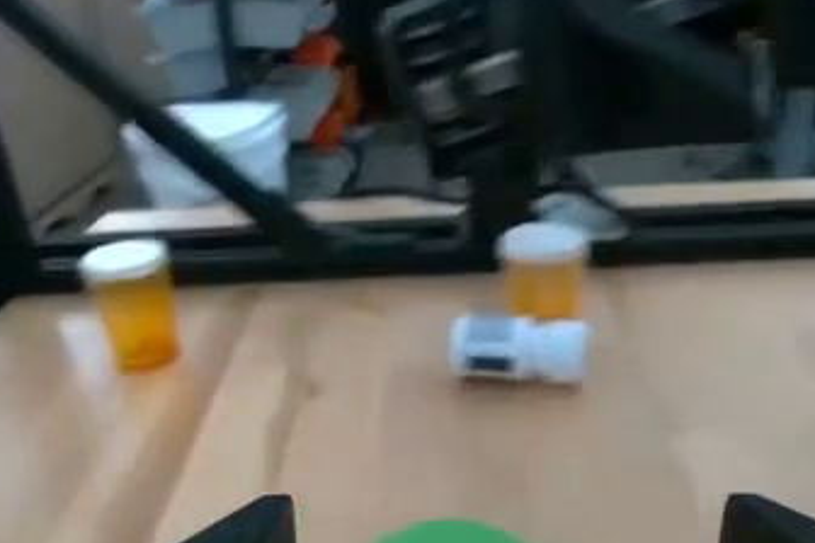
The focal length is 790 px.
### If tape were laid horizontally from the left edge of the picture, which would it reach only using more tape, the white cap near (127, 260) or the white bottle near (505, 347)?
The white bottle

### Moving from the white cap near (127, 260) to the white bottle near (505, 347), does the horizontal pixel coordinate increase?
Yes

